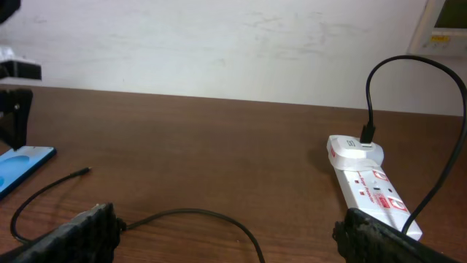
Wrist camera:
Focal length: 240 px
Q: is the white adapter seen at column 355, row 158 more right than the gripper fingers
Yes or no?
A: yes
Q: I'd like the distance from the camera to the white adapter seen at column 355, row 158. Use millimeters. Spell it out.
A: three hundred thirty-five millimetres
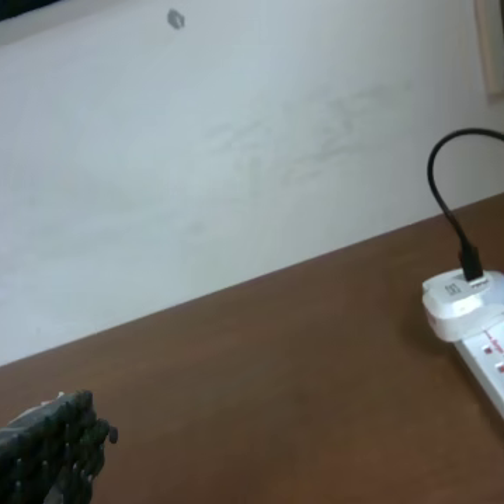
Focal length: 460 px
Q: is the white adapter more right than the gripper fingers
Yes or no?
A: yes
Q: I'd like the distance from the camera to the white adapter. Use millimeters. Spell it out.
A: three hundred sixty-six millimetres
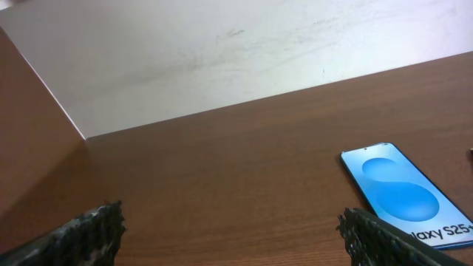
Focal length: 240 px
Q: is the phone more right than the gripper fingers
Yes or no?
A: yes
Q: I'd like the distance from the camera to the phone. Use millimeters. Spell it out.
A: two hundred sixty-one millimetres
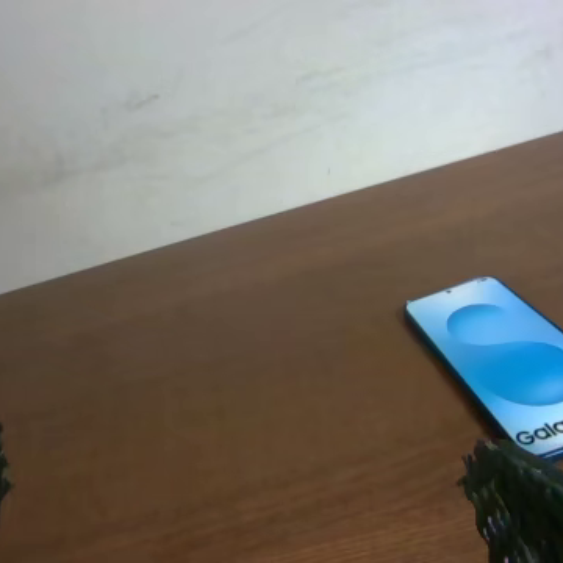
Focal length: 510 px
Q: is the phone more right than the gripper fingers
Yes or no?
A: yes
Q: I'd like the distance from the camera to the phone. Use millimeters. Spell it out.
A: two hundred eighty-one millimetres
